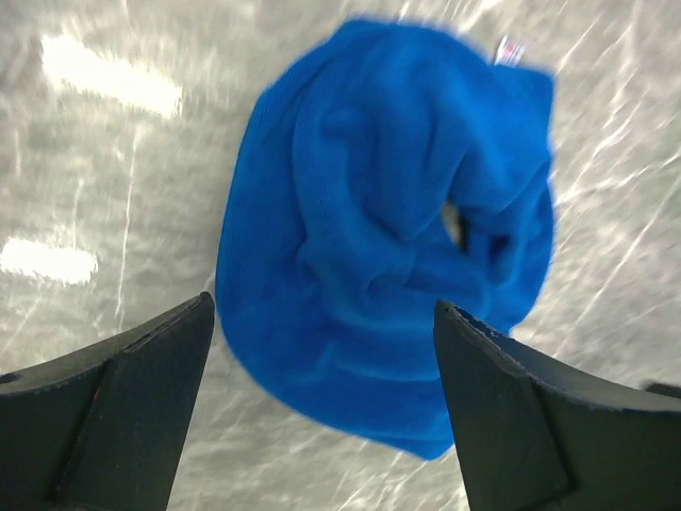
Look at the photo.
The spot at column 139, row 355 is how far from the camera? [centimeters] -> 9.6 centimeters
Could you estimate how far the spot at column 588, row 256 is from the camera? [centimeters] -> 35.6 centimeters
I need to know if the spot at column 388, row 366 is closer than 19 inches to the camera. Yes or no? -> Yes
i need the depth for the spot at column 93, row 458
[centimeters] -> 7.9 centimeters
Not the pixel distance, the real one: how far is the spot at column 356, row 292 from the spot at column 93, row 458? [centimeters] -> 18.0 centimeters
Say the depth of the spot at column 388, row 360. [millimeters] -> 273 millimeters
